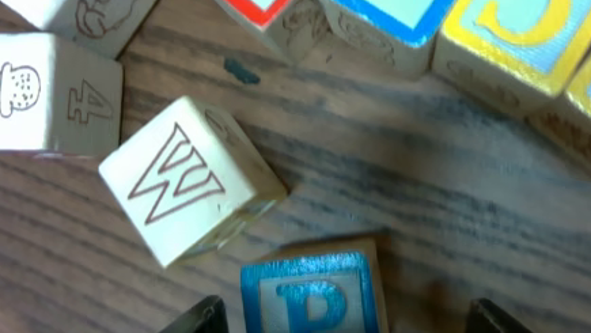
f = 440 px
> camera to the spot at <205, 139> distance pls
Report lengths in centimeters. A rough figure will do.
approximately 11 cm
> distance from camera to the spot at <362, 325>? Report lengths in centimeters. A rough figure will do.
approximately 9 cm
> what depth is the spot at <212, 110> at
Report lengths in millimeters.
approximately 120 mm
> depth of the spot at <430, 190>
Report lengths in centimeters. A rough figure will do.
approximately 12 cm
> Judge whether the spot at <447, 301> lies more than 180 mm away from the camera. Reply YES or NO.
NO
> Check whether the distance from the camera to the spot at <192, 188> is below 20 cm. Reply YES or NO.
YES
